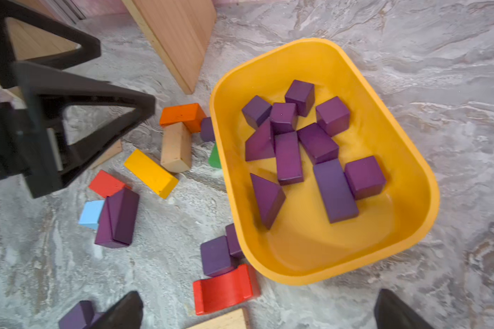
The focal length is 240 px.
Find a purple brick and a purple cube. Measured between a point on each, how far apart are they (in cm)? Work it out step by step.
Purple brick: pixel (333, 184), depth ≈ 25.2 cm
Purple cube: pixel (333, 115), depth ≈ 27.2 cm
Difference in the image plane ≈ 7.3 cm
Depth difference = 27.2 - 25.2 = 2.0 cm
Straight-line distance = sqrt(difference in the image plane^2 + depth difference^2) = sqrt(7.3^2 + 2.0^2) = 7.6 cm
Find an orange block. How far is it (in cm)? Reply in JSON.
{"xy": [187, 113], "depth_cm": 34.1}
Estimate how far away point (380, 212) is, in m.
0.24
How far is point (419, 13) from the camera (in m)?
0.35
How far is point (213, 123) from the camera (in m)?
0.27
